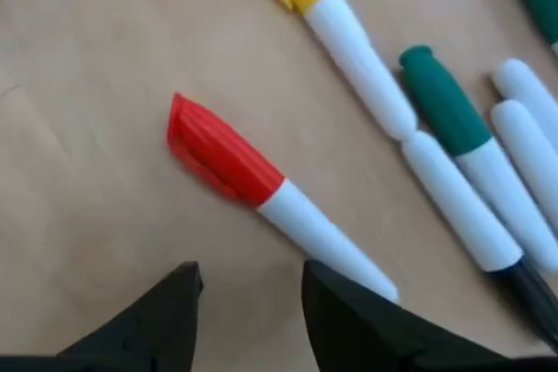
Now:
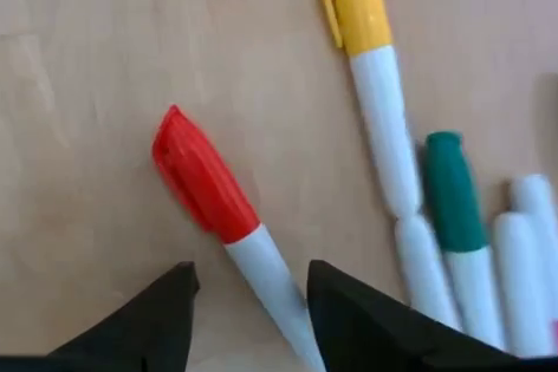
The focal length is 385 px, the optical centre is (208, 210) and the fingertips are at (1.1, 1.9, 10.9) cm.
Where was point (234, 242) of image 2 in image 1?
[265, 203]
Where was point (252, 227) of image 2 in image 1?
[278, 183]
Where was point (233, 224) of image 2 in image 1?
[259, 185]
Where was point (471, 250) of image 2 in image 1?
[478, 146]
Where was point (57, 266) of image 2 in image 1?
[106, 288]
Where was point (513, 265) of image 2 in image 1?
[523, 146]
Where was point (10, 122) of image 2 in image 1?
[22, 168]
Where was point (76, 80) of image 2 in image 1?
[67, 116]
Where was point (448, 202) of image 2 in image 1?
[441, 109]
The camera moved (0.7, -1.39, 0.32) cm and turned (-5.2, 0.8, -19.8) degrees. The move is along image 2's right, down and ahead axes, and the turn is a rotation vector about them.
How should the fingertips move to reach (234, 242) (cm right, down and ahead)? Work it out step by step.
In image 1: (265, 203)
Lens distortion: small
With the camera's turn undone = (265, 203) rotated by (5.2, -0.8, 19.8) degrees = (265, 188)
Shift in y = 188 - 242 = -54 px
Pixels from centre = 188 - 210 = -22 px
Depth = (focal length × move down - pixels from centre × move ahead) / shift = (385 × (-1.39) - (-22) × 0.32) / (-54) = (-535.15 - (-7.04)) / (-54) = -528.11 / (-54) = 9.8 cm
Right of the camera = (x - centre x) × depth / focal length = (234 - 208) × 9.8 / 385 = 0.7 cm
Down from the camera = (y - centre y) × depth / focal length = (242 - 210) × 9.8 / 385 = 0.8 cm
Offset = (right, down, depth) - fingertips = (0.7, 0.8, 9.8) - (1.1, 1.9, 10.9) = (-0.4, -1.1, -1.1) cm
Would closing now pinch that exact spot? maybe
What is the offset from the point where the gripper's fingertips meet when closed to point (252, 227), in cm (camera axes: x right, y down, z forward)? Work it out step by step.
In image 1: (278, 183)
Lens distortion: small
With the camera's turn undone = (278, 183) rotated by (5.2, -0.8, 19.8) degrees = (284, 173)
Shift in y = 173 - 227 = -54 px
Pixels from centre = 173 - 210 = -37 px
Depth = (focal length × move down - pixels from centre × move ahead) / shift = (385 × (-1.39) - (-37) × 0.32) / (-54) = (-535.15 - (-11.84)) / (-54) = -523.31 / (-54) = 9.7 cm
Right of the camera = (x - centre x) × depth / focal length = (252 - 208) × 9.7 / 385 = 1.1 cm
Down from the camera = (y - centre y) × depth / focal length = (227 - 210) × 9.7 / 385 = 0.4 cm
Offset = (right, down, depth) - fingertips = (1.1, 0.4, 9.7) - (1.1, 1.9, 10.9) = (0.0, -1.5, -1.2) cm
Would closing now pinch that exact spot? maybe
